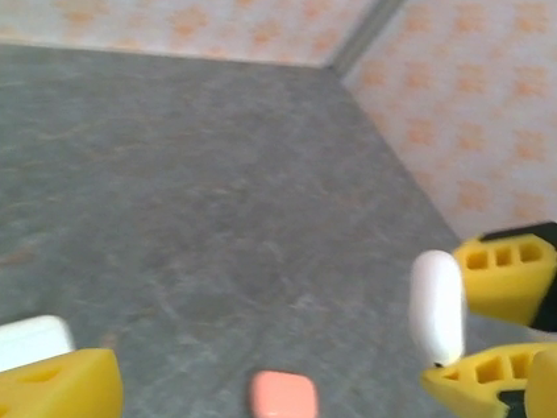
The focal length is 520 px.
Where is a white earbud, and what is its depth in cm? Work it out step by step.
Location: (437, 298)
Edges: (436, 251), (436, 364)
Span in the image = 364 - 251 = 113 px
Physical span ≈ 4.6 cm
Depth = focal length × physical span / span in the image = 520 × 4.6 / 113 = 21.2 cm
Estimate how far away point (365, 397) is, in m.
0.503
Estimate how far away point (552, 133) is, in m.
0.748
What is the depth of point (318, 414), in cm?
46.1
